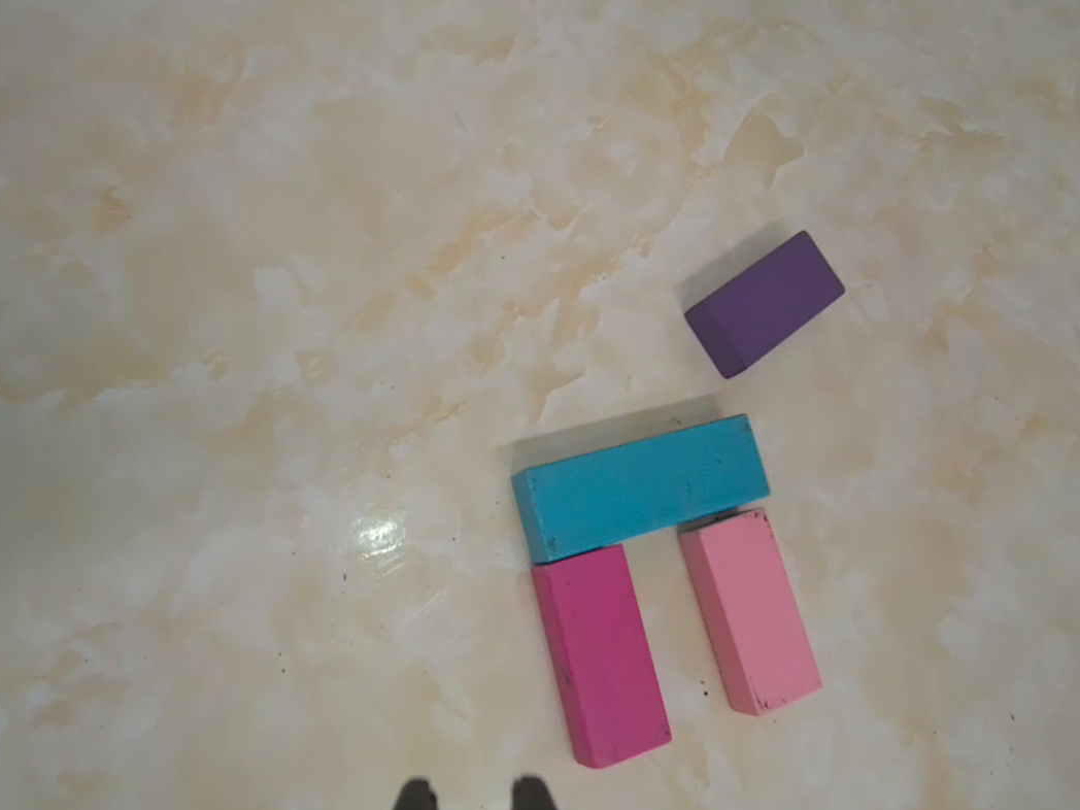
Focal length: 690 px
Does the magenta block fit in 6 centimetres of space side to side? Return a boolean.
true
What's the z-distance of the magenta block from the camera (centimeters)? Write numbers in words.
twenty-two centimetres
